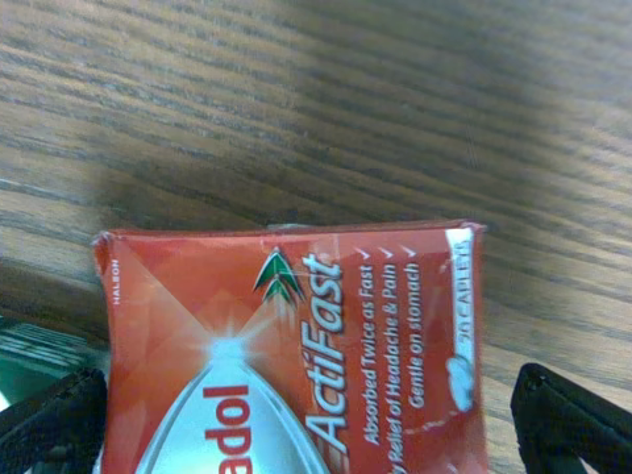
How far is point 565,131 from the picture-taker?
135mm

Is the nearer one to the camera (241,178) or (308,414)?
(308,414)

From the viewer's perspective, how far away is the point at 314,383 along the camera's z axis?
8.7cm

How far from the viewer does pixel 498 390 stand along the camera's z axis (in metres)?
0.134

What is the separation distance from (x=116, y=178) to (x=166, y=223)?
0.018 metres

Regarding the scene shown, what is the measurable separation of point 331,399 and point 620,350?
108 millimetres

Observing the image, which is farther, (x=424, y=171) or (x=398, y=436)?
(x=424, y=171)

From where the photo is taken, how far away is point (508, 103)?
0.133 meters

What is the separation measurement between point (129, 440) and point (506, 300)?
0.110m

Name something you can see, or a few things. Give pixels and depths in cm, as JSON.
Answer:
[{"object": "red Panadol ActiFast box", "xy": [291, 331], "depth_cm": 8.7}]

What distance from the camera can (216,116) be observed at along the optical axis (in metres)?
0.120

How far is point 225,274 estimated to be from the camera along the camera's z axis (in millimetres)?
87

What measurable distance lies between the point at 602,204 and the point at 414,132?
66 mm

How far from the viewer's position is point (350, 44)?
125 mm

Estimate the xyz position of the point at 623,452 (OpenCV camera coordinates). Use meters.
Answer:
(0.046, 0.032, 0.065)

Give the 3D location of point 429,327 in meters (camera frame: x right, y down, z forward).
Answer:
(0.024, 0.019, 0.092)

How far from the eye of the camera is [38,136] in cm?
11.3
